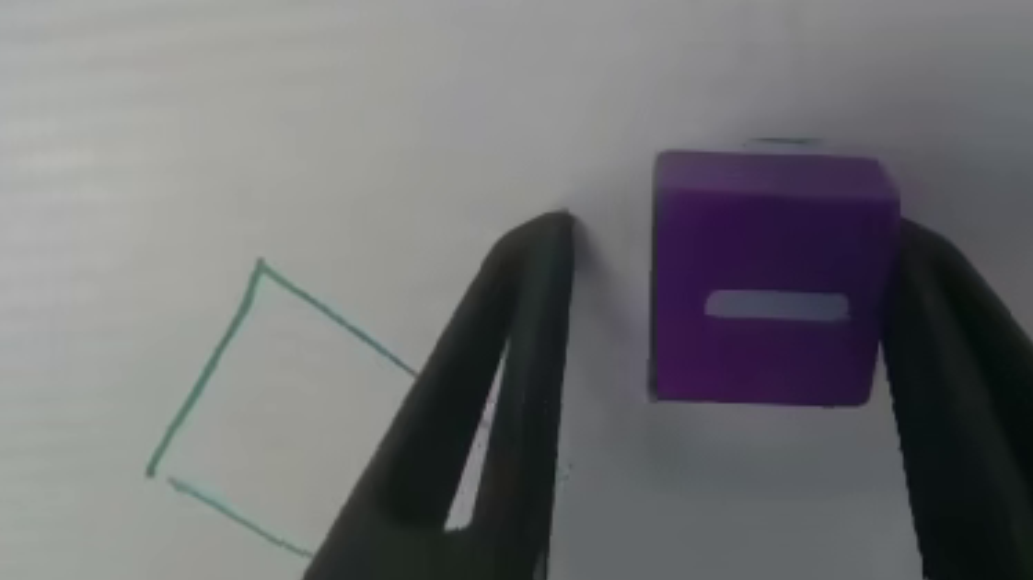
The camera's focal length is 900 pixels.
(1) Tell me if the purple block would slide into a 2 in opening without touching the sides. Write 1 for yes and 0 for no.
Solution: 1
